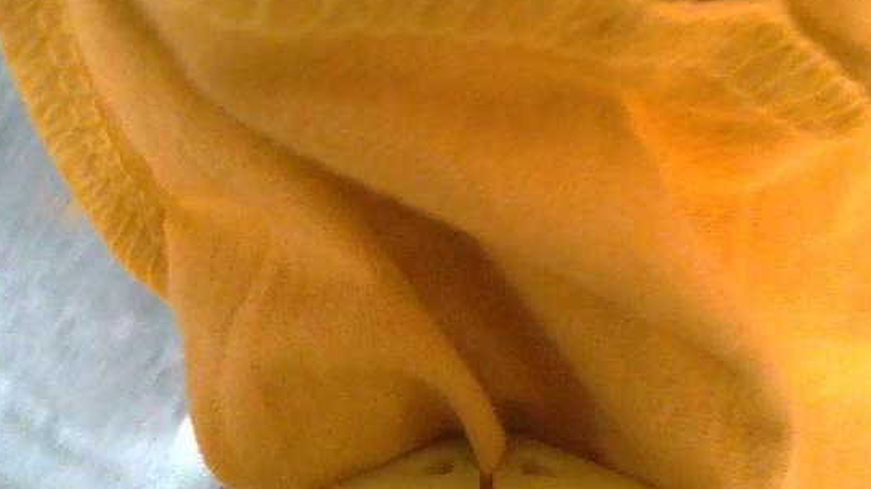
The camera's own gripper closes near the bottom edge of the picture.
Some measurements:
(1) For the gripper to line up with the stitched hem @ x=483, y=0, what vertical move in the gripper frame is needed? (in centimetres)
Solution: 6.5 cm up
